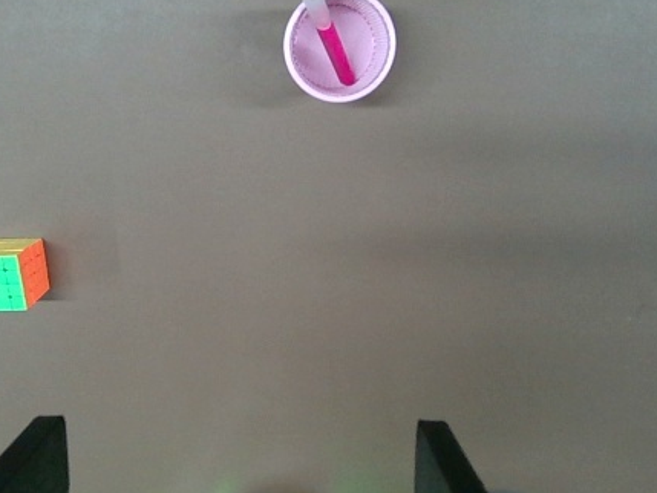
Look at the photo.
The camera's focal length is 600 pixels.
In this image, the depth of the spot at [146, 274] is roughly 631 mm.
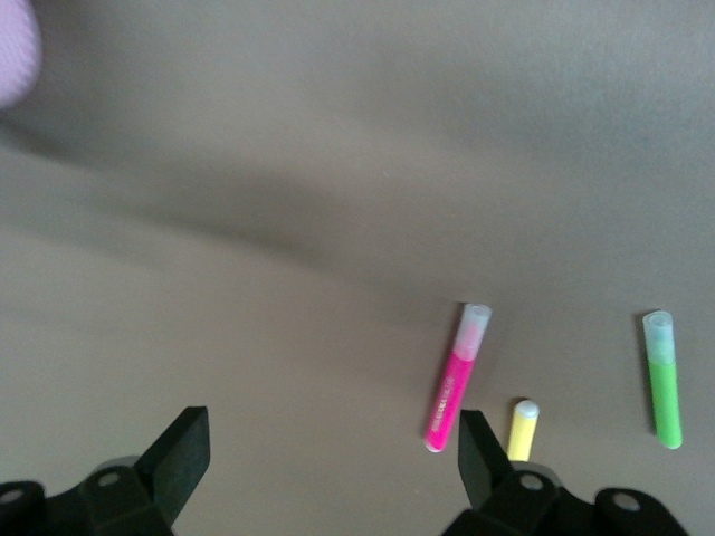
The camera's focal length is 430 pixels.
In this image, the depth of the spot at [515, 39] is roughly 190 mm.
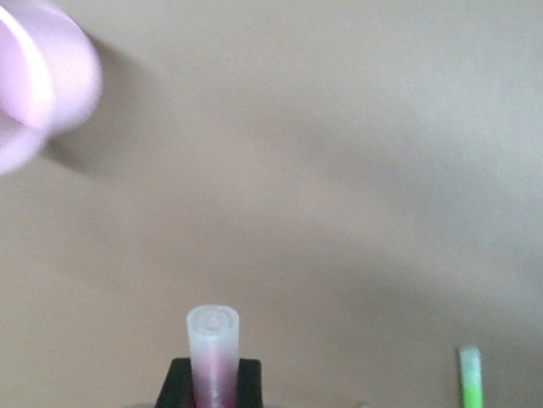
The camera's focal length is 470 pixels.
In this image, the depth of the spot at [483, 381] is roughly 422 mm.
